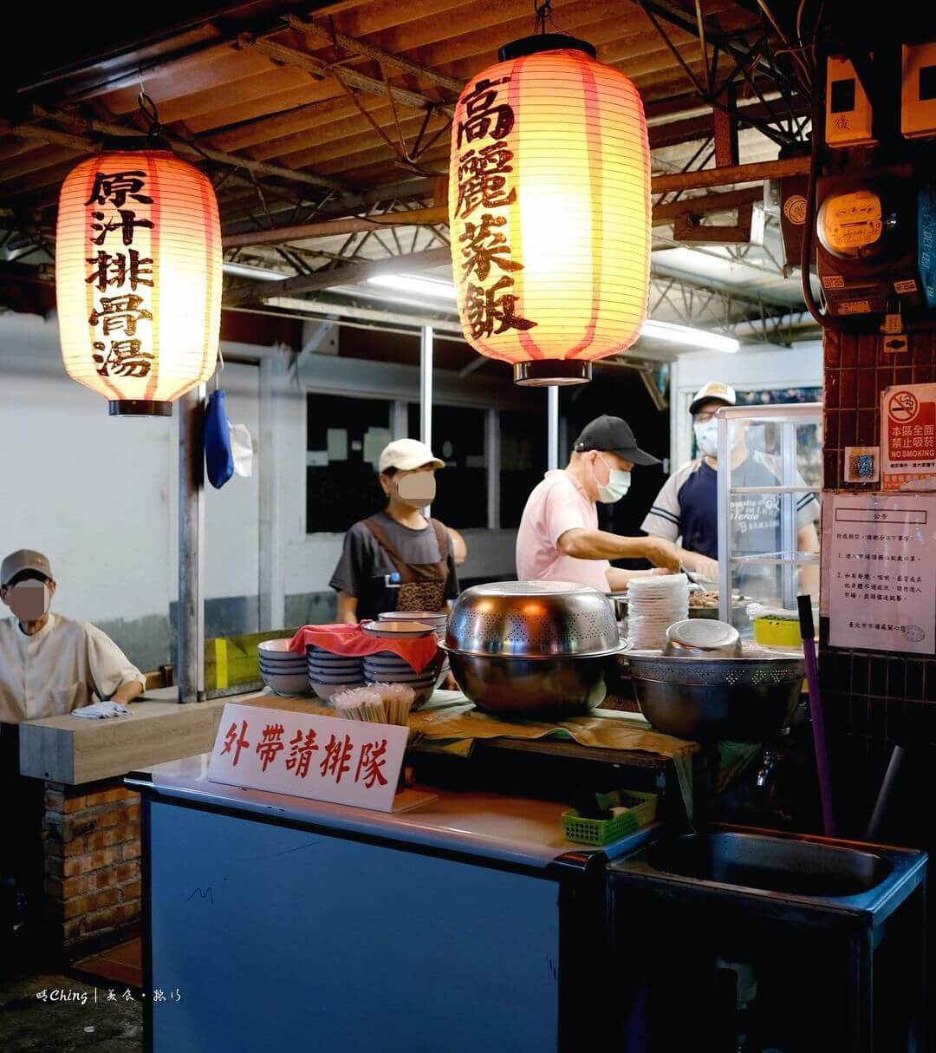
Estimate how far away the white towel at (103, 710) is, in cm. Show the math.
Edge pixels: (71, 713), (128, 708)
Actual span: about 33.6 cm
Span in pixels = sqrt((128 - 71)^2 + (713 - 708)^2) = 57 px
Focal length: about 1070 px
Depth = focal length * actual span / span in pixels = 1070 * 33.6 / 57 = 630.7 cm
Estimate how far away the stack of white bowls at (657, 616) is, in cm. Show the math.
Edge pixels: (658, 574), (658, 650)
Actual span: about 30.7 cm
Span in pixels = 650 - 574 = 76 px
Depth = focal length * actual span / span in pixels = 1070 * 30.7 / 76 = 432.2 cm
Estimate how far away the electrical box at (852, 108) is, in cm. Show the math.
Edge pixels: (840, 56), (848, 148)
Actual span: about 28.8 cm
Span in pixels = sqrt((848 - 840)^2 + (148 - 56)^2) = 92 px
Depth = focal length * actual span / span in pixels = 1070 * 28.8 / 92 = 335.0 cm
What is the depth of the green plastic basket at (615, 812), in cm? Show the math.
Edge pixels: (562, 834), (657, 799)
Actual span: about 28.9 cm
Span in pixels = sqrt((657 - 562)^2 + (834 - 799)^2) = 101 px
Depth = focal length * actual span / span in pixels = 1070 * 28.9 / 101 = 306.2 cm
